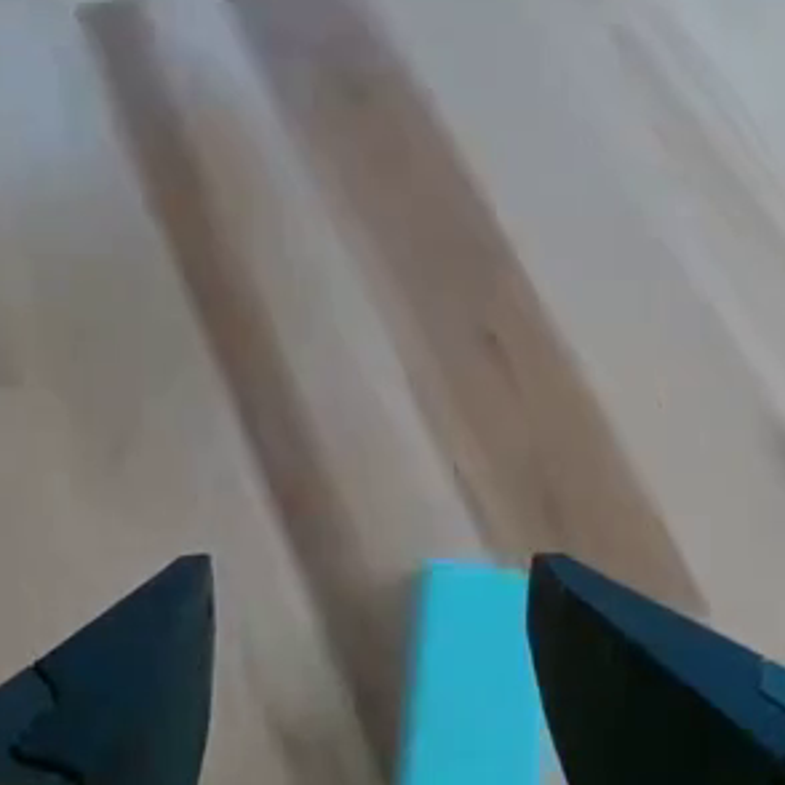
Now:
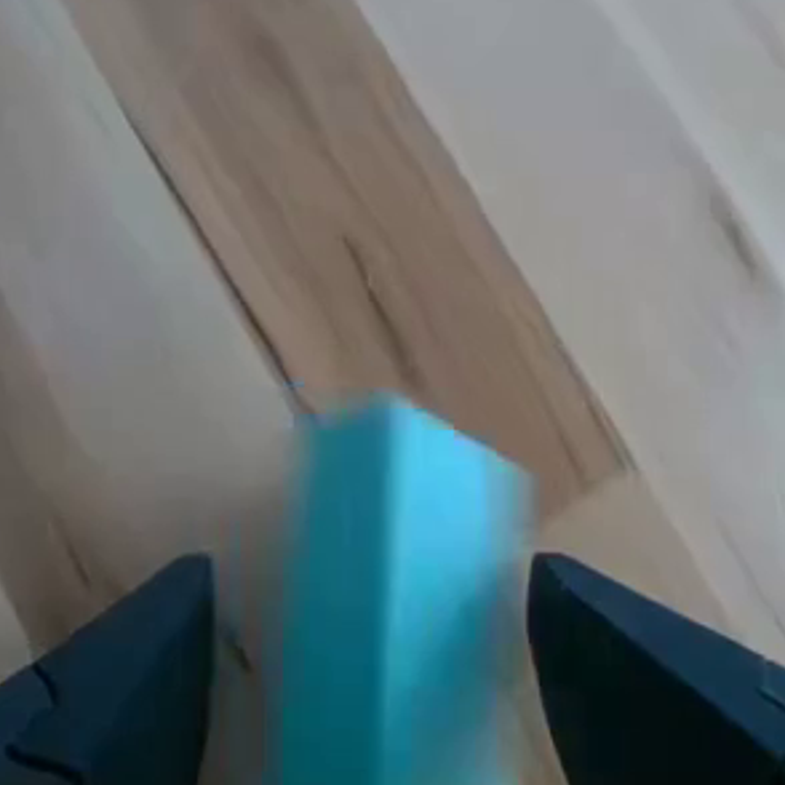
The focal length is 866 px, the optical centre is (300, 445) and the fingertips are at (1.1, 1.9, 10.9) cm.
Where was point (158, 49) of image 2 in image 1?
[428, 340]
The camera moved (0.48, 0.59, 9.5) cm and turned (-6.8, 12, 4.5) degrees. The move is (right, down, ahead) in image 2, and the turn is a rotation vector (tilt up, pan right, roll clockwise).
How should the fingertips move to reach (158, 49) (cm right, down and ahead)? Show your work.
Same point in image 1: (428, 340)
Lens distortion: small
Without the rotation = (428, 340) rotated by (6.8, -12, -4.5) degrees = (234, 232)
Shift in y = 232 − 49 = 183 px
Pixels from centre = 232 − 445 = -213 px
Depth = (focal length × move down − pixels from centre × move ahead) ÷ shift = (866 × 0.59 − (-213) × 9.5) ÷ 183 = (510.94 − (-2023.5)) ÷ 183 = 2534.44 ÷ 183 = 13.8 cm
Right of the camera = (x − centre x) × depth ÷ focal length = (158 − 300) × 13.8 ÷ 866 = -2.3 cm
Down from the camera = (y − centre y) × depth ÷ focal length = (49 − 445) × 13.8 ÷ 866 = -6.3 cm
From the fingertips = (right, down, depth) − fingertips = (-2.3, -6.3, 13.8) − (1.1, 1.9, 10.9) = (-3.4, -8.2, 2.9) cm
If I closed now, would that point be between the fingertips? no
